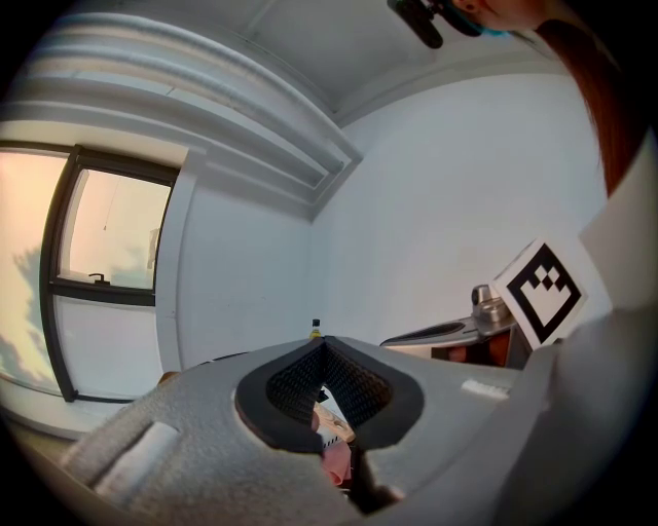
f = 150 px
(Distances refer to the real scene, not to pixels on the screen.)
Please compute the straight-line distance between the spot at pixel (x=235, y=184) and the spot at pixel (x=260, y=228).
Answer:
0.350 metres.
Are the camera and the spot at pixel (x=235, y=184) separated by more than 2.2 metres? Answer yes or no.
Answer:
No.
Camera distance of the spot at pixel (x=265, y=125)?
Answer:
0.751 metres.
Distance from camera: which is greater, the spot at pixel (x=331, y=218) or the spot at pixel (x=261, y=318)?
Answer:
The spot at pixel (x=331, y=218).
